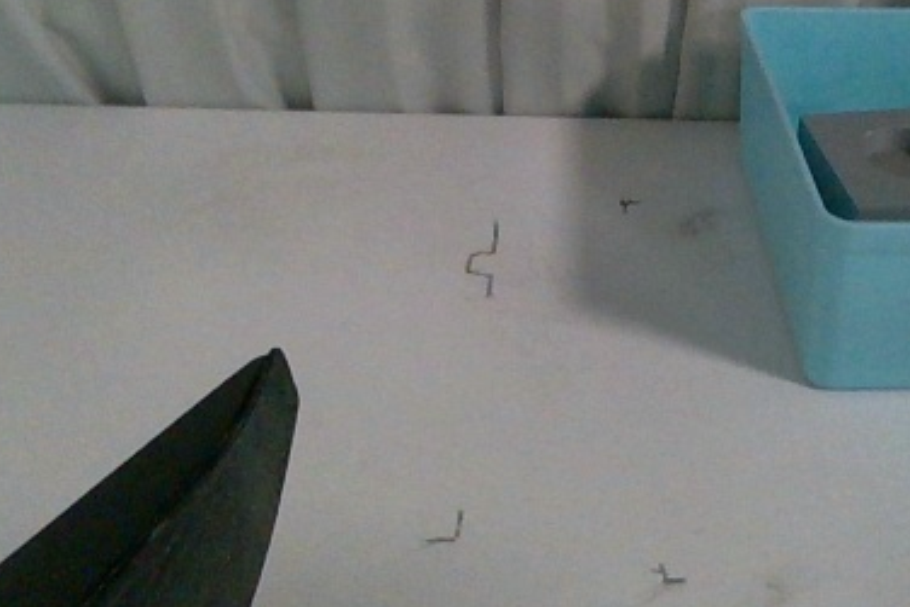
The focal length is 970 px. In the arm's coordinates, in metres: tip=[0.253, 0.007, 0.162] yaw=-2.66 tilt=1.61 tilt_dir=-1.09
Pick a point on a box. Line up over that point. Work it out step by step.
Box: pixel (896, 305)
Going straight down, the gripper lands: below the image
Gap right in the image ≈ 0.139 m
Gap up in the image ≈ 0.269 m
Image right, in the arm's axes = (cos(yaw), sin(yaw)) = (cos(-2.66), sin(-2.66)) = (-0.886, -0.463)
Image up, in the arm's axes = (-sin(yaw), cos(yaw)) = (0.463, -0.886)
Move = gap right × image right + gap up × image up = 0.139 × (-0.886, -0.463) + 0.269 × (0.463, -0.886) = (0.001, -0.303) m
New position = tip + move = (0.253, 0.007) + (0.001, -0.303) = (0.254, -0.296) m
Length of the move = √(0.001² + (-0.303)²) = 0.303 m
Lined up before the move (within 0.02 m)? 0.303 ≥ 0.02, so no
